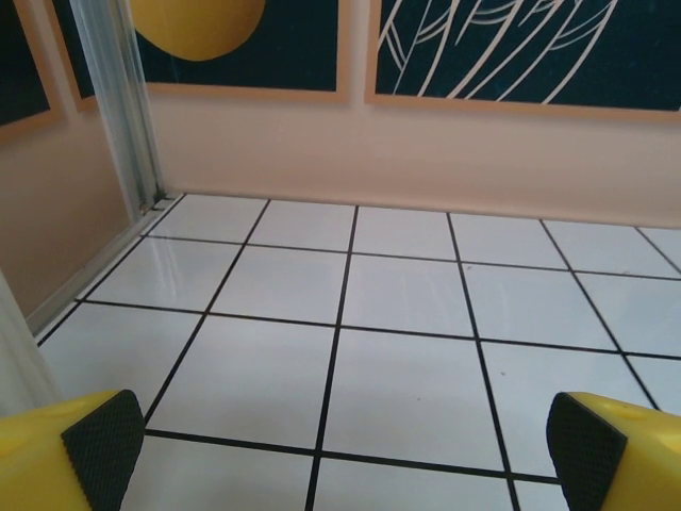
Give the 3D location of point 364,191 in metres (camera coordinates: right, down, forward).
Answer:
(0.031, -0.080, 0.502)

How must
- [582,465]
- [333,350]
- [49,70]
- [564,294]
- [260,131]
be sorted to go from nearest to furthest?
[582,465], [333,350], [564,294], [49,70], [260,131]

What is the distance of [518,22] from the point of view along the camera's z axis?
0.399 m

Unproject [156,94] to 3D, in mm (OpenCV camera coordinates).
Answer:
(-206, -185, 473)

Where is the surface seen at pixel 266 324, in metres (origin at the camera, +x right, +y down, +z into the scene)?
(-0.053, 0.048, 0.308)

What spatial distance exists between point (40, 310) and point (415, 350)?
28.2cm

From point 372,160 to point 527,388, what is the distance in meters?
0.303

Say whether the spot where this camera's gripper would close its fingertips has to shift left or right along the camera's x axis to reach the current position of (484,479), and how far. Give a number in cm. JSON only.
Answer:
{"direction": "right", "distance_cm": 7.4}

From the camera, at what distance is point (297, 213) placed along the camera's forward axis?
1.498 ft

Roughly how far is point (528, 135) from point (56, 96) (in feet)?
1.549

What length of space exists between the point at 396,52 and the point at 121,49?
28.6 centimetres

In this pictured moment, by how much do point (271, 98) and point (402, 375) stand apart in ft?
1.098

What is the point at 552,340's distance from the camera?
0.989 ft

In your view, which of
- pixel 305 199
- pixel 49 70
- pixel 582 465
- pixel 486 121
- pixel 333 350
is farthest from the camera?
pixel 305 199

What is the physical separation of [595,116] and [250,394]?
43.1cm

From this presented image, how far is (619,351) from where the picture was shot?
0.293 metres

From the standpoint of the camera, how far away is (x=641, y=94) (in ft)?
1.367

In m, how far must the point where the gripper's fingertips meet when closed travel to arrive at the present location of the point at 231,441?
0.161

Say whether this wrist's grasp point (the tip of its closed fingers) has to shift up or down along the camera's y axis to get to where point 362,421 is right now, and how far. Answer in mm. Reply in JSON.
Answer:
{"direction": "down", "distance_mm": 59}

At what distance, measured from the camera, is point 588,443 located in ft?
0.260

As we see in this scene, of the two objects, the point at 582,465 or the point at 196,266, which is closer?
the point at 582,465

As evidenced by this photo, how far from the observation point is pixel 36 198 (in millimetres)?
369

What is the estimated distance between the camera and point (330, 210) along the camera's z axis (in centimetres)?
46.3

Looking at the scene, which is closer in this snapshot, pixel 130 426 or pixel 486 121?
pixel 130 426

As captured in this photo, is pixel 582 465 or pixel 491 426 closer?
pixel 582 465

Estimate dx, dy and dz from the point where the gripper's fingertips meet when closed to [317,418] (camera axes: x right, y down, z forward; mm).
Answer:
(-13, 58, 148)

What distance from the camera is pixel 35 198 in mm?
369
